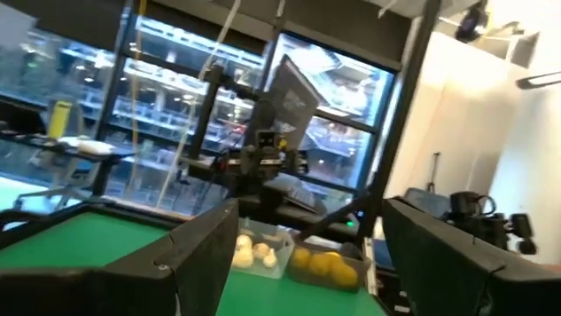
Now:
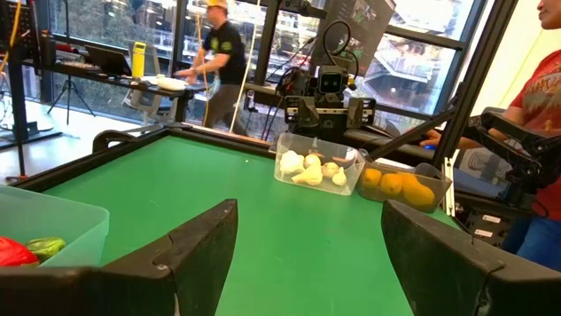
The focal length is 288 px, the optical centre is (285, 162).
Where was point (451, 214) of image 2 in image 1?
[373, 292]
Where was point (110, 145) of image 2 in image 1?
[8, 226]
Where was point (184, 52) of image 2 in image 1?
[114, 112]
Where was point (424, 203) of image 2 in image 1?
[349, 283]
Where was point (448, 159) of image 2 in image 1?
[367, 238]
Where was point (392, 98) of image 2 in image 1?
[320, 170]
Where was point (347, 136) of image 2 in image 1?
[278, 213]
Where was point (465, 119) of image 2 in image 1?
[380, 203]
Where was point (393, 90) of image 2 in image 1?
[321, 161]
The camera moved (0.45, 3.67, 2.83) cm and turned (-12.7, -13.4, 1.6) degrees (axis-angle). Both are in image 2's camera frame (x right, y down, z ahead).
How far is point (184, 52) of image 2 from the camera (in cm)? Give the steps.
Same point in image 1: (114, 112)
Lens distortion: small
Corrected for the turn = (114, 112) rotated by (12.7, 13.4, -1.6) degrees = (186, 55)
Shift in y = 55 − 52 = 3 px, too small to triangulate
Depth by eye ≈ 322.9 cm
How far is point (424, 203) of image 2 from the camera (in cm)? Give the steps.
Same point in image 1: (349, 283)
Lens distortion: small
Corrected for the turn = (349, 283) rotated by (12.7, 13.4, -1.6) degrees = (421, 217)
Shift in y = 217 − 203 = 14 px
Pixels from centre = 217 − 162 = 55 px
Depth = (focal length × move down − pixels from centre × move ahead) ÷ shift = (288 × 3.67 − 55 × 2.83) ÷ 14 = (1056.96 − 155.65) ÷ 14 = 901.31 ÷ 14 = 64.4 cm
